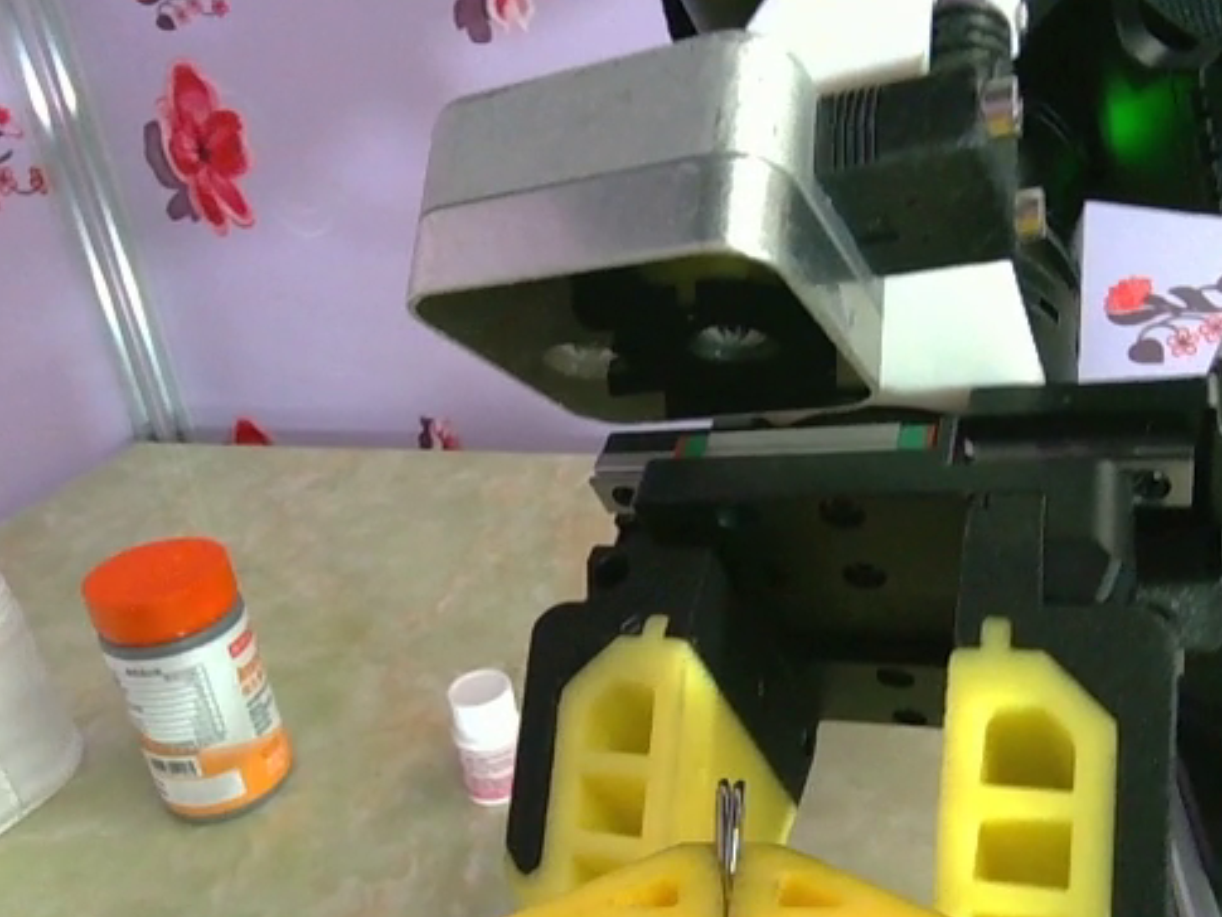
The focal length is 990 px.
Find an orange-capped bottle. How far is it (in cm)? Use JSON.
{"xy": [170, 615], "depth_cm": 36.6}
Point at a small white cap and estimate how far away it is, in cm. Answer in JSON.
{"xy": [482, 704], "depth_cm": 39.1}
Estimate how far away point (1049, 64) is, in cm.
19.7
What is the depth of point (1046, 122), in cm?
20.2
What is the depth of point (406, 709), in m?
0.47
